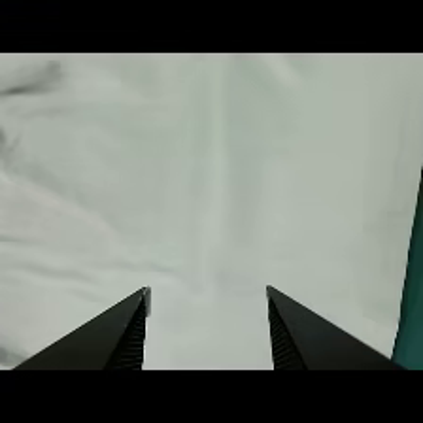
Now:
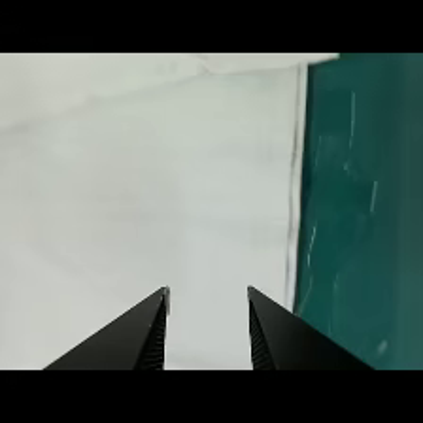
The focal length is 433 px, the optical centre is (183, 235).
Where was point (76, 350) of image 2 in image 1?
on the gripper
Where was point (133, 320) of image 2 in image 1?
on the gripper
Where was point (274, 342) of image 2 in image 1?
on the gripper
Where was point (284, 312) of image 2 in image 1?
on the gripper
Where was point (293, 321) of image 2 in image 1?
on the gripper
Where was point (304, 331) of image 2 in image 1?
on the gripper
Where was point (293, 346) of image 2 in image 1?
on the gripper
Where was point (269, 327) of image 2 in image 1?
on the gripper
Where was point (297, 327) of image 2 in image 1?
on the gripper
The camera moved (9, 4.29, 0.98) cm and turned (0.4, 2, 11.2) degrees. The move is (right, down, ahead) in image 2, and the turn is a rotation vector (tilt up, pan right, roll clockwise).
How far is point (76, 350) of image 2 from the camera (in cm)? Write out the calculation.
Match in image 1: it moves with the camera, so can't triangulate
Depth by eye ≈ 11.4 cm
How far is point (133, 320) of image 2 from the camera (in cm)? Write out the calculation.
Match in image 1: it moves with the camera, so can't triangulate
Depth by eye ≈ 13.4 cm
